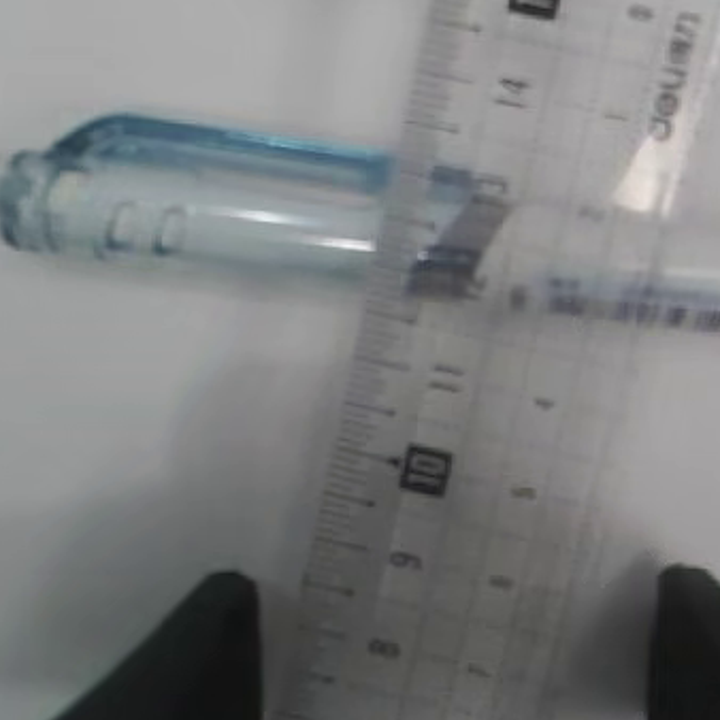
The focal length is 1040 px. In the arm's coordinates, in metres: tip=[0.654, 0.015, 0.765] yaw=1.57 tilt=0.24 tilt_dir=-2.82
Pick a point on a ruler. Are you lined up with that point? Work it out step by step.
Ruler: pixel (569, 47)
Spot straight below the gripper: (455, 646)
Error right in the image ≈ 0.011 m
Error up in the image ≈ 0.065 m
Image right, in the arm's axes = (cos(yaw), sin(yaw)) = (cos(1.57), sin(1.57)) = (0.001, 1.000)
Image up, in the arm's axes = (-sin(yaw), cos(yaw)) = (-1.000, 0.001)
Move = error right · image right + error up · image up = 0.011 · (0.001, 1.000) + 0.065 · (-1.000, 0.001) = (-0.065, 0.011) m
Target = tip + move = (0.654, 0.015) + (-0.065, 0.011) = (0.589, 0.026) m
Length of the move = √((-0.065)² + 0.011²) = 0.066 m
Lined up (within 0.02 m)? 0.066 ≥ 0.02, so no
